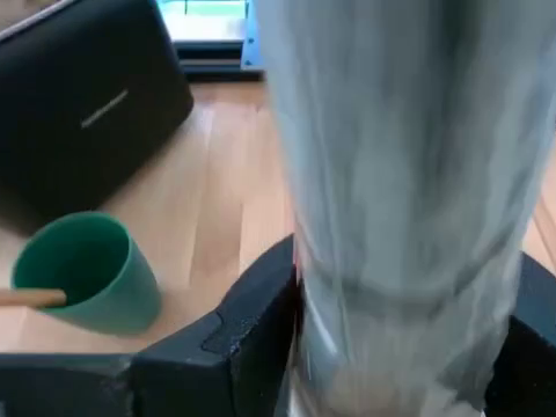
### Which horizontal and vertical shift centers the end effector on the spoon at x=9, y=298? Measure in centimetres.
Left 20.6 centimetres; down 6.9 centimetres.

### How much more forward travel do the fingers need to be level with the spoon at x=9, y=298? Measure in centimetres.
9.4 centimetres.

